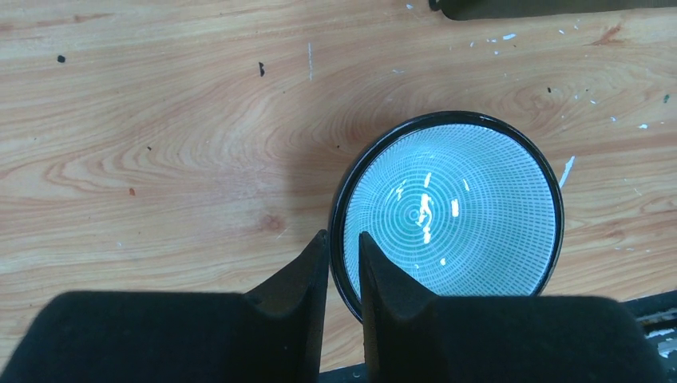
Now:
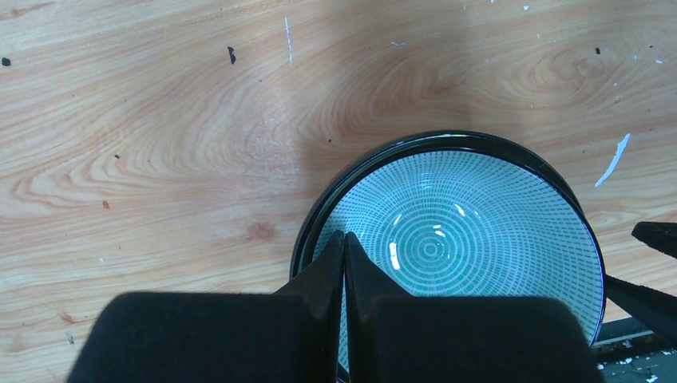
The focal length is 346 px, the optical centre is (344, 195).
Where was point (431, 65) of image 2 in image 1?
[423, 90]
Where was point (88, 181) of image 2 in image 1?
[118, 169]
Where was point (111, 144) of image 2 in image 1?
[145, 137]
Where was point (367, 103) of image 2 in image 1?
[371, 117]
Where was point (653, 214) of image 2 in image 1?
[593, 223]
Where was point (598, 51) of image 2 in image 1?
[549, 90]
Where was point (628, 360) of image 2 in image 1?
hidden
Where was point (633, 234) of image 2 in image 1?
moved
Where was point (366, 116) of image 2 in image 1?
[369, 128]
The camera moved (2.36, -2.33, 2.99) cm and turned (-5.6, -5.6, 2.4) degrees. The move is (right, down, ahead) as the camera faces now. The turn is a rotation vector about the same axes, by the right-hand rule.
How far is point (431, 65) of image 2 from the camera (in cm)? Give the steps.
In image 1: (423, 90)
Lens distortion: small
Without the rotation = (423, 90) rotated by (5.6, 5.6, -2.4) degrees = (458, 44)
Disparity in x = 458 − 431 = 27 px
Pixels from centre = 458 − 344 = 114 px
Depth = (focal length × move right − pixels from centre × move ahead) / disparity = (346 × 2.36 − 114 × 2.99) / 27 = (816.56 − 340.86) / 27 = 475.7 / 27 = 17.6 cm
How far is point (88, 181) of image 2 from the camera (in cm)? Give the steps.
In image 1: (118, 169)
Lens distortion: small
Without the rotation = (118, 169) rotated by (5.6, 5.6, -2.4) degrees = (160, 145)
Disparity in x = 160 − 88 = 72 px
Pixels from centre = 160 − 344 = -184 px
Depth = (focal length × move right − pixels from centre × move ahead) / disparity = (346 × 2.36 − (-184) × 2.99) / 72 = (816.56 − (-550.16)) / 72 = 1366.72 / 72 = 19.0 cm
